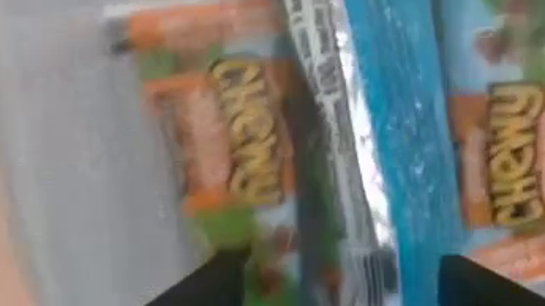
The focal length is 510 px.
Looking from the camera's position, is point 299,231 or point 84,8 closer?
point 299,231

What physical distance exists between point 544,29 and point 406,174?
1.63 inches

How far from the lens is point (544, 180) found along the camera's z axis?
0.346ft

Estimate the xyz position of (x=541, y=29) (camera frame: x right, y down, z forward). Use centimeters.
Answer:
(5.5, -2.5, 10.4)

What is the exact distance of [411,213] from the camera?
0.102 meters

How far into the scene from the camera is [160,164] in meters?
0.134

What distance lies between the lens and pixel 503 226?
10.6cm

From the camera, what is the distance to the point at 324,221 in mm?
104

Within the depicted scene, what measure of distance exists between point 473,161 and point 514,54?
23 mm

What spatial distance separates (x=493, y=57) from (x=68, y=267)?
116mm

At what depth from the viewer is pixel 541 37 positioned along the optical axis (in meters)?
0.104

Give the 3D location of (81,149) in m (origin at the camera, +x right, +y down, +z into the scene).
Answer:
(-0.049, -0.001, 0.136)

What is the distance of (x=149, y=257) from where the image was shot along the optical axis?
13.5 cm

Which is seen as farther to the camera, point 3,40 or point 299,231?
point 3,40

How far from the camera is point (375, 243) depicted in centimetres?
10.1

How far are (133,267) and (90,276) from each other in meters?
0.012

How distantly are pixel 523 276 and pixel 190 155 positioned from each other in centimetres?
7.7

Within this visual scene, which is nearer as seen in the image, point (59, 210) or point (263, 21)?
point (263, 21)

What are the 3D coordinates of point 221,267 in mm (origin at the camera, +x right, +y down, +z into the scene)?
(-9, 21, 94)

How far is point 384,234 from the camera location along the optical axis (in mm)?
101

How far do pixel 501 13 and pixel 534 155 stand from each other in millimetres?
30
